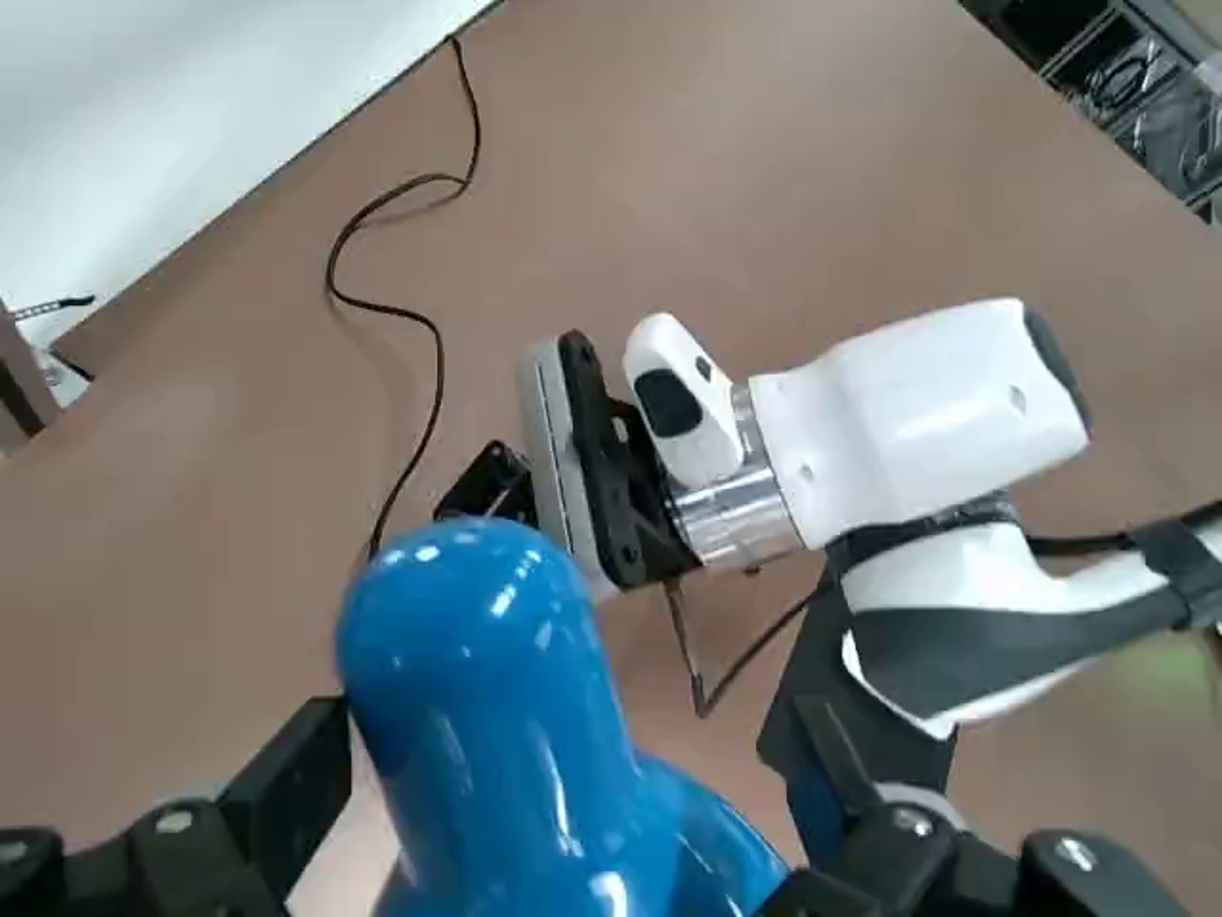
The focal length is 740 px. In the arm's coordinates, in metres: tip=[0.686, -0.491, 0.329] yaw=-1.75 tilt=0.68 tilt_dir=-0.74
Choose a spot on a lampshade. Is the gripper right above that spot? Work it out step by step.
Lampshade: at (485, 688)
Spot straight below the gripper: (575, 709)
Gap right in the picture ≈ -0.026 m
Gap up in the picture ≈ -0.002 m
Picture right, in the arm's axes = (cos(yaw), sin(yaw)) = (cos(-1.75), sin(-1.75)) = (-0.178, -0.984)
Picture up, in the arm's axes = (-sin(yaw), cos(yaw)) = (0.984, -0.178)
Move = gap right · picture right + gap up · picture up = -0.026 · (-0.178, -0.984) + (-0.002) · (0.984, -0.178) = (0.003, 0.026) m
Target = tip + move = (0.686, -0.491) + (0.003, 0.026) = (0.689, -0.465) m
Length of the move = √(0.003² + 0.026²) = 0.026 m
Lined up (within 0.02 m)? 0.026 ≥ 0.02, so no
